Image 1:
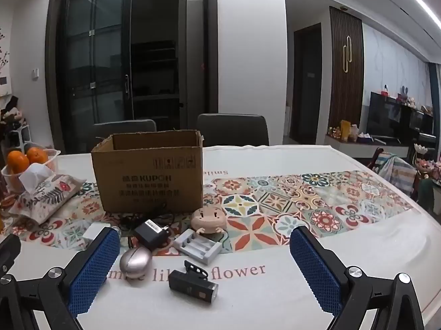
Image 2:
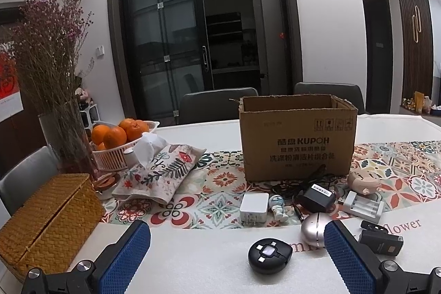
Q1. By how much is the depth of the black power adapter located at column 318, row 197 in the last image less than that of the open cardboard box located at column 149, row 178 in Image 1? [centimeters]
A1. 7.0 cm.

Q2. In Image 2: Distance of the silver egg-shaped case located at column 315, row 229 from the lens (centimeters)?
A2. Around 27.1 cm.

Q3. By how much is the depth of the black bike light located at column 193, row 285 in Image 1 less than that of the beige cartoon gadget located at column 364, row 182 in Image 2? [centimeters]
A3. 8.6 cm.

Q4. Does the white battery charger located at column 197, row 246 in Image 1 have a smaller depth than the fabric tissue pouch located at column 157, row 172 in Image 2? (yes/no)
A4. Yes.

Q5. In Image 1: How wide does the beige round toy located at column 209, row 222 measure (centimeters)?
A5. Around 6.6 cm.

